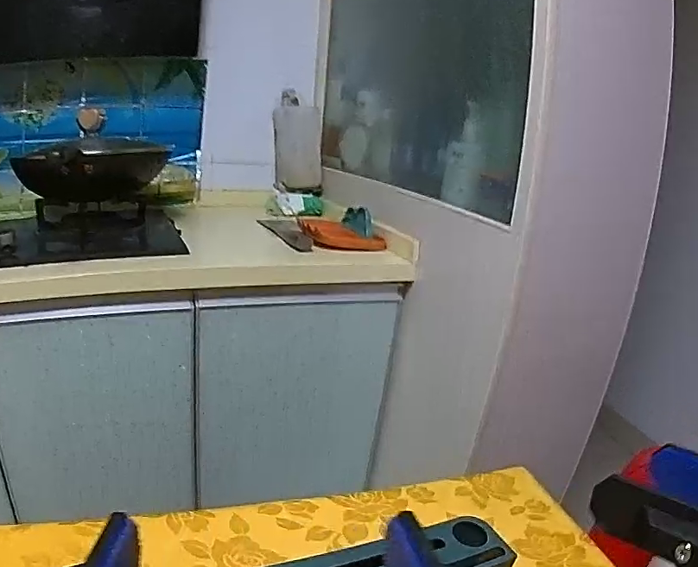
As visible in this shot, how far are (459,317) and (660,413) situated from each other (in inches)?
60.63

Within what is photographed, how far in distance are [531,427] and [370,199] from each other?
1.865 feet

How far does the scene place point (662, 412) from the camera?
6.075 feet

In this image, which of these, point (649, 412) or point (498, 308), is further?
point (649, 412)

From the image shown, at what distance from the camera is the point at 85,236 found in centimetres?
91.3

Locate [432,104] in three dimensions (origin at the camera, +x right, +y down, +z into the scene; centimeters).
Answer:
(15.8, -32.8, 93.0)

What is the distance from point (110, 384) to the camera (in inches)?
31.63

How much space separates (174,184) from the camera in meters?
1.29

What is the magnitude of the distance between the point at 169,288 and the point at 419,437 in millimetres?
521

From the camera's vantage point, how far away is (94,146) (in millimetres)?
844

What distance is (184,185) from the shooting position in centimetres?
130.6

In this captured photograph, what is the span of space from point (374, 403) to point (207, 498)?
0.39 metres

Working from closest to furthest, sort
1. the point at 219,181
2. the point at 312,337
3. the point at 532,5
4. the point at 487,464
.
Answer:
1. the point at 532,5
2. the point at 487,464
3. the point at 312,337
4. the point at 219,181

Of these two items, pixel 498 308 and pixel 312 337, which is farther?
pixel 312 337

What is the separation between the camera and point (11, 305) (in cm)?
70.2

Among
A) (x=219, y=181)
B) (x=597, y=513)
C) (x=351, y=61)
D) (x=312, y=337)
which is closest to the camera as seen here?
(x=597, y=513)

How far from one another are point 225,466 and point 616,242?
2.672ft

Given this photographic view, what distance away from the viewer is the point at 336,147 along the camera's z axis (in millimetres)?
1303

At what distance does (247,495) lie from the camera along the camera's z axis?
0.99 meters

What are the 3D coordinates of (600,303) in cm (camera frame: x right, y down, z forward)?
(42.5, 1.4, 83.0)

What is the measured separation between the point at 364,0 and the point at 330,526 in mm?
1118

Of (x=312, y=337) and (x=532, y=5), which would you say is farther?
(x=312, y=337)

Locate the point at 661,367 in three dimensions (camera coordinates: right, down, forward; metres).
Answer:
(1.267, 0.259, 1.865)
